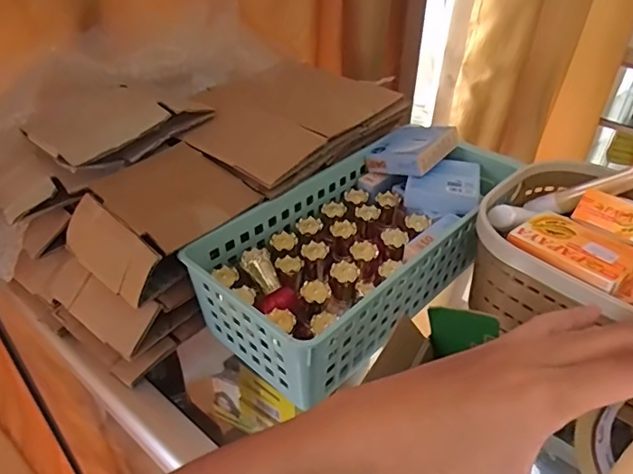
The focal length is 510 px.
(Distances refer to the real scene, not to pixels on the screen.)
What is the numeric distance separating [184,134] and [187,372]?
1.118 feet

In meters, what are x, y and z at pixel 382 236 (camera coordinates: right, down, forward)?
(0.055, 0.000, 0.423)

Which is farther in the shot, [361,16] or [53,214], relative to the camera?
[361,16]

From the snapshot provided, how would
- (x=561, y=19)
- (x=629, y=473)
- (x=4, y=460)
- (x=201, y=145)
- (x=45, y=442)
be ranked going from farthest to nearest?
(x=561, y=19), (x=45, y=442), (x=4, y=460), (x=201, y=145), (x=629, y=473)

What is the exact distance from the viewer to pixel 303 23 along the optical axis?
2.267ft

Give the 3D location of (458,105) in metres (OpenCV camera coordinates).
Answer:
(0.295, -0.272, 1.056)

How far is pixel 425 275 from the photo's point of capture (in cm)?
40.5

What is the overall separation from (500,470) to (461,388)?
35 millimetres

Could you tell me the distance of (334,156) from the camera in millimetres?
467

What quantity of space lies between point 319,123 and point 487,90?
24.08 inches

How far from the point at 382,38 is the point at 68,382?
67.4 centimetres

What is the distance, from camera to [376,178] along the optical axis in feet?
1.604

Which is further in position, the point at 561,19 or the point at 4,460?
the point at 561,19

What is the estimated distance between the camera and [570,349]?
22.4 cm

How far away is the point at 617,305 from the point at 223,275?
0.266 metres

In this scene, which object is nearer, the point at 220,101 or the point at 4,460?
the point at 220,101

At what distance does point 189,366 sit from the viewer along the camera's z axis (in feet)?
2.155

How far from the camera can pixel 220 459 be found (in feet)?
0.922

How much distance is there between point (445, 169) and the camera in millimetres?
464

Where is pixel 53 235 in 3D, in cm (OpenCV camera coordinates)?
(-21.3, -0.1, 41.3)

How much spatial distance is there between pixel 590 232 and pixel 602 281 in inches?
1.90

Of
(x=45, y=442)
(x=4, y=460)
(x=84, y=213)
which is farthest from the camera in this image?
(x=45, y=442)

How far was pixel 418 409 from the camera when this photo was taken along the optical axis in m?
0.229
